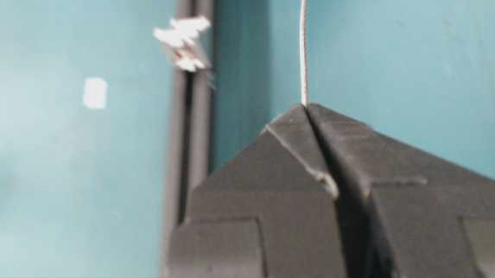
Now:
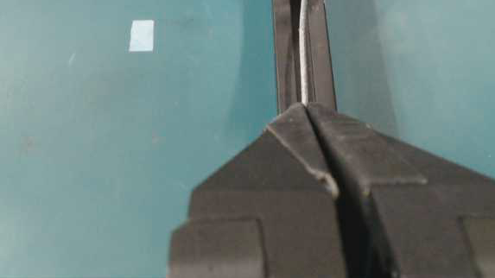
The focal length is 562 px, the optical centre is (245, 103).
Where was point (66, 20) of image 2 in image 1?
[41, 82]
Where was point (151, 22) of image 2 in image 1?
[103, 81]
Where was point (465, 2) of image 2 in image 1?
[345, 58]
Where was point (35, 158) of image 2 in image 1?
[14, 193]
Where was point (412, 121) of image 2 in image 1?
hidden
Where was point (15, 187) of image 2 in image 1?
out of view
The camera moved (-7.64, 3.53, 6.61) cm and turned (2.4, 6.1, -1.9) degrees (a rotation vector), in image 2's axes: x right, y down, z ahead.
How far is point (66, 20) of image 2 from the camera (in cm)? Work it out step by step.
Match in image 1: (41, 82)
Lens distortion: small
With the camera's turn undone = (41, 82) rotated by (-2.4, -6.1, 1.9) degrees = (-29, 97)
Parallax in x = -29 - 66 = -95 px
Pixels from centre = -29 - 245 = -274 px
Depth = (focal length * move right - pixels from centre * move ahead) / parallax = (562 * (-7.64) - (-274) * 6.61) / (-95) = (-4293.68 - (-1811.14)) / (-95) = -2482.54 / (-95) = 26.1 cm
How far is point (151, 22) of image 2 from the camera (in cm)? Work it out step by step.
Match in image 1: (103, 81)
Lens distortion: small
With the camera's turn undone = (103, 81) rotated by (-2.4, -6.1, 1.9) degrees = (38, 98)
Parallax in x = 38 - 151 = -113 px
Pixels from centre = 38 - 245 = -207 px
Depth = (focal length * move right - pixels from centre * move ahead) / parallax = (562 * (-7.64) - (-207) * 6.61) / (-113) = (-4293.68 - (-1368.27)) / (-113) = -2925.41 / (-113) = 25.9 cm
